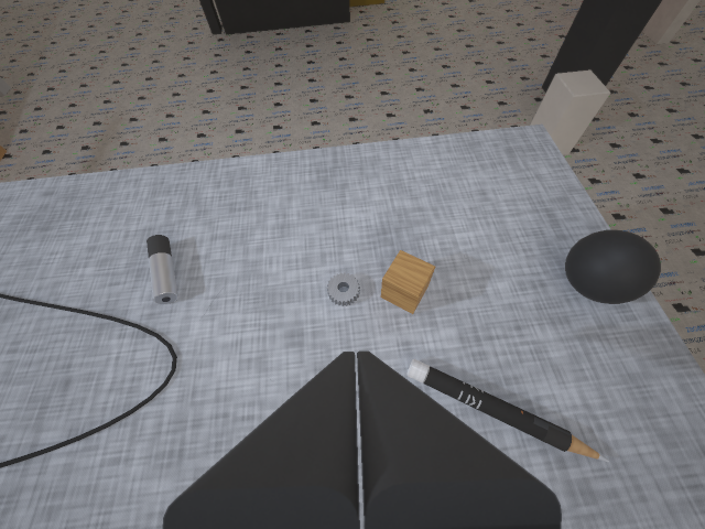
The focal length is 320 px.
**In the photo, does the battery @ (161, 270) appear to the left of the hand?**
yes

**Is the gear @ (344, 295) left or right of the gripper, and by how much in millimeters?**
left by 8 mm

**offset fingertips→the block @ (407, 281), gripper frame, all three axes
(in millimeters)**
right by 39 mm, up by 20 mm, forward by 92 mm

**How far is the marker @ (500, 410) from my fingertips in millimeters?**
128 mm

